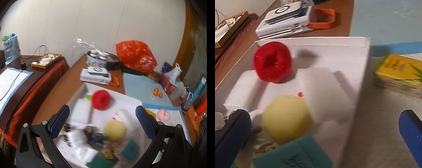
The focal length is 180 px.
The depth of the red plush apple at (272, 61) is two hundred ninety-two millimetres.
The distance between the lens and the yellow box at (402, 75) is two hundred eight millimetres.
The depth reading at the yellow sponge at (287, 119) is two hundred nineteen millimetres.
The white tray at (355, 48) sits two hundred eighty-two millimetres from the camera.
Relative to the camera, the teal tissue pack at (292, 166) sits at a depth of one hundred sixty-two millimetres.
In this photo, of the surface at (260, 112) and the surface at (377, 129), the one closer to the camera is the surface at (377, 129).
